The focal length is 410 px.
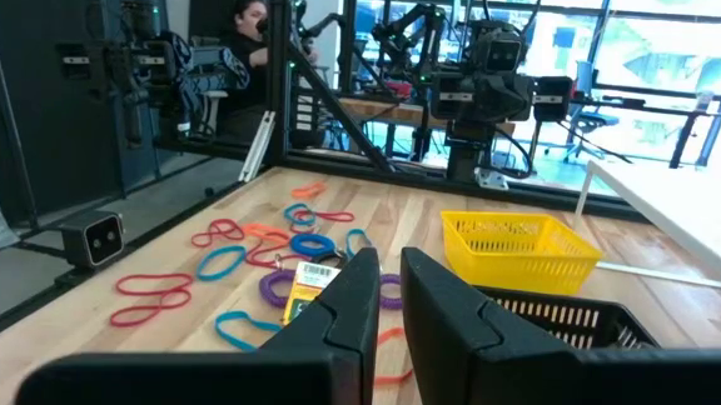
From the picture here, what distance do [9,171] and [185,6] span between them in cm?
179.2

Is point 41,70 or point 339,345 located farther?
point 41,70

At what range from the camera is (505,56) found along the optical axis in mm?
557

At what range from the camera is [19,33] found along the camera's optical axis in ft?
6.686

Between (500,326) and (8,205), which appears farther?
(8,205)

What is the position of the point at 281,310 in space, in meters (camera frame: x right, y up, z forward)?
(-0.075, -0.102, 0.383)

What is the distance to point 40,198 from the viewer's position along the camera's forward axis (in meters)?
2.242

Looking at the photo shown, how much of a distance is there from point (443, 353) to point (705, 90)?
4701 millimetres

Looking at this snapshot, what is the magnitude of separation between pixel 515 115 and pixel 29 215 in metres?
2.611

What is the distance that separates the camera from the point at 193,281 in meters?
0.416

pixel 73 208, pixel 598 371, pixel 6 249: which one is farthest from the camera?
pixel 73 208

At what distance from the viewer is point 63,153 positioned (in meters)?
2.342

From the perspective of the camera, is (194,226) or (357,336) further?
(194,226)

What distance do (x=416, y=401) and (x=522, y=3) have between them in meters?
3.995

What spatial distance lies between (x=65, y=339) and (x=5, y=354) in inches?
1.48

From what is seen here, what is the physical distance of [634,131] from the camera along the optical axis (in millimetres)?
3753

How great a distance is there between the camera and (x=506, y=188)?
0.731 m

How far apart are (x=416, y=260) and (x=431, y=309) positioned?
1.8 centimetres

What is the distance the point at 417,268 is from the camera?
0.302 feet

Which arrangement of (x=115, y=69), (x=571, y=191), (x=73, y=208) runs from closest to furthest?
1. (x=115, y=69)
2. (x=571, y=191)
3. (x=73, y=208)

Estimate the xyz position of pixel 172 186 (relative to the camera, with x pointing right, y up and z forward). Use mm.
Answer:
(-1354, 113, 2910)

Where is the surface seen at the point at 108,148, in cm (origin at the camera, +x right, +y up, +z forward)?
(-165.4, 35.7, 264.2)

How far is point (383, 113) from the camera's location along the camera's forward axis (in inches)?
68.80
